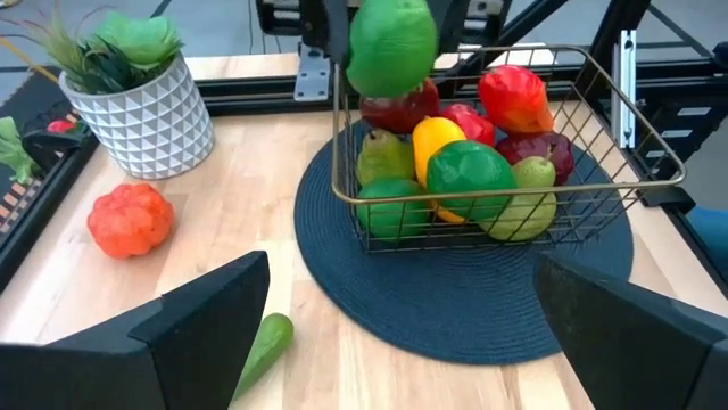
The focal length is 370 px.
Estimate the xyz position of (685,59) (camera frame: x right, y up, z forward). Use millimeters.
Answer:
(517, 241, 593)

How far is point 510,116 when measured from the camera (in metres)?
0.402

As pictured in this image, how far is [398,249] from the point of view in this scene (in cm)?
39.0

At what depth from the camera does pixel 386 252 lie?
391mm

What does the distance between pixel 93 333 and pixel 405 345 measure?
0.297m

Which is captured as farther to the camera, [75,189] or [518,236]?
[75,189]

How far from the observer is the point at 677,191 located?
1.404ft

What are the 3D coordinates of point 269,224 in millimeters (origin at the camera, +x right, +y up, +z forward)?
(-112, -19, 423)

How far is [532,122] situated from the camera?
40.7 centimetres

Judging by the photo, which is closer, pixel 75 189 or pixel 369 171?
pixel 369 171

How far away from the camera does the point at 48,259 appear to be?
39.9 cm

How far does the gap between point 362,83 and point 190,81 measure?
0.327 m

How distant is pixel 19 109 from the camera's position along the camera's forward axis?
2042 mm

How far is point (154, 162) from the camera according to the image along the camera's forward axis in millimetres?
448

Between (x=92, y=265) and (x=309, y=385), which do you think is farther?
(x=92, y=265)

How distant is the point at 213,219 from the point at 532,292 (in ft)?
1.167

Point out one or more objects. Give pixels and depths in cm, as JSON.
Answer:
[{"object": "rough green oval fruit", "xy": [393, 47], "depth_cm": 18.8}]

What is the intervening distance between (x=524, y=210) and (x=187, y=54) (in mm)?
2655
